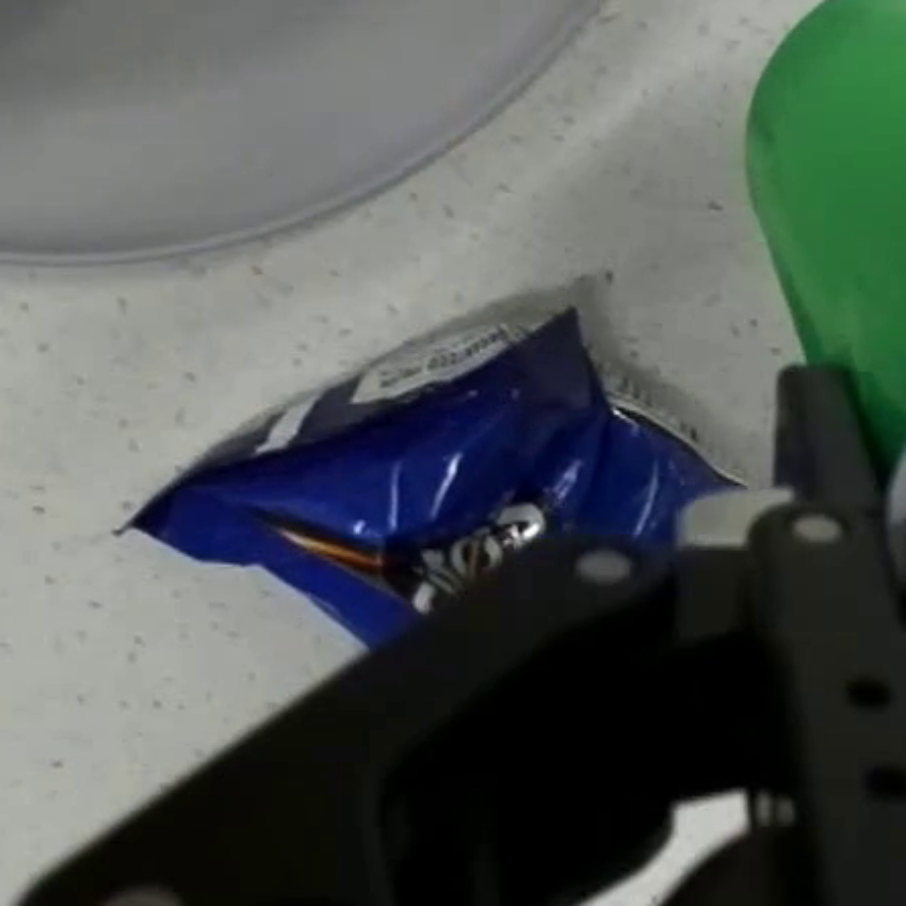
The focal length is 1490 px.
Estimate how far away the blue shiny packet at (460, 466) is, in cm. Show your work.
Real size: about 10.6 cm
Endpoints: (200, 562), (637, 402)
Size in the image = sqrt((637 - 200)^2 + (562 - 402)^2) = 465 px
Distance = focal length * real size / size in the image = 1490 * 10.6 / 465 = 34.0 cm
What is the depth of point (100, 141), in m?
0.313
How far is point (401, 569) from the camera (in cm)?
32.8
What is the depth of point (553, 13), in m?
0.310
